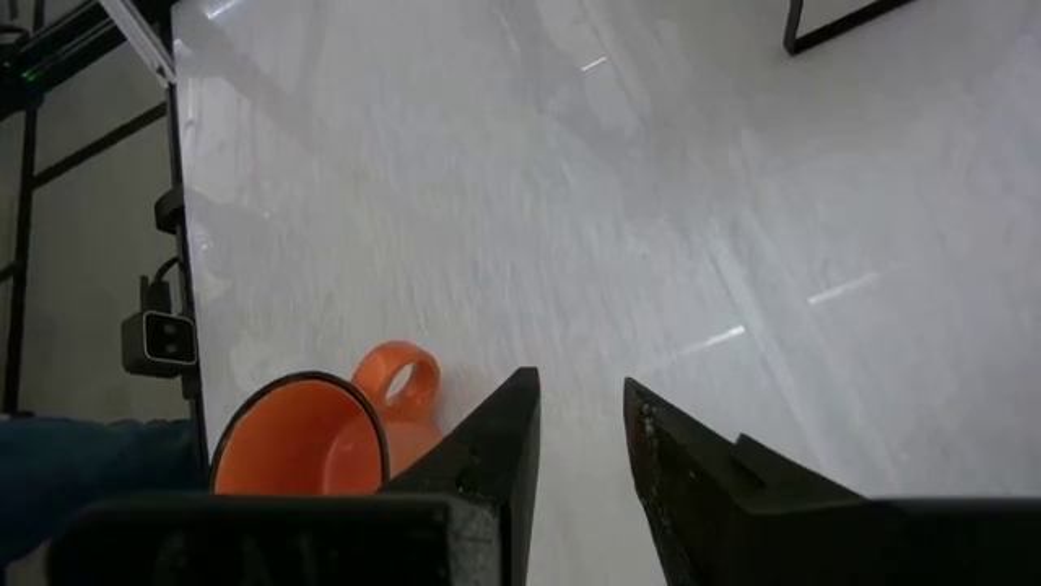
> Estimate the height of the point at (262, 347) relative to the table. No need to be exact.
Around 0 centimeters.
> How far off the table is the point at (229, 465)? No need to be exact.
Around 9 centimeters.
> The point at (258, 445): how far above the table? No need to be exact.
Around 8 centimeters.
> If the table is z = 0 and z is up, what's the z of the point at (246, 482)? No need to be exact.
Around 8 centimeters.
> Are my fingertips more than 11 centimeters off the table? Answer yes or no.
Yes.
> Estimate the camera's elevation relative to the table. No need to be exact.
Around 33 centimeters.
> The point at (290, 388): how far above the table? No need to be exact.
Around 9 centimeters.
